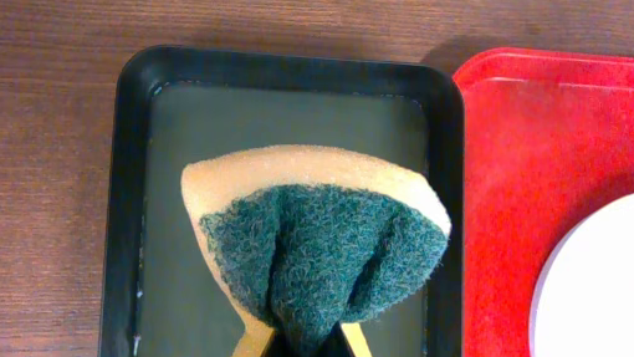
### Tell me the distance between the smaller dark green tray at pixel (x=126, y=222) and the point at (x=489, y=208).
A) 22 centimeters B) 47 centimeters
A

### does the camera sit more than 11 centimeters from the smaller dark green tray at pixel (x=126, y=222)
A) No B) Yes
B

### How far away from the viewer does the point at (x=44, y=151) sit?
A) 42 centimeters B) 24 centimeters
B

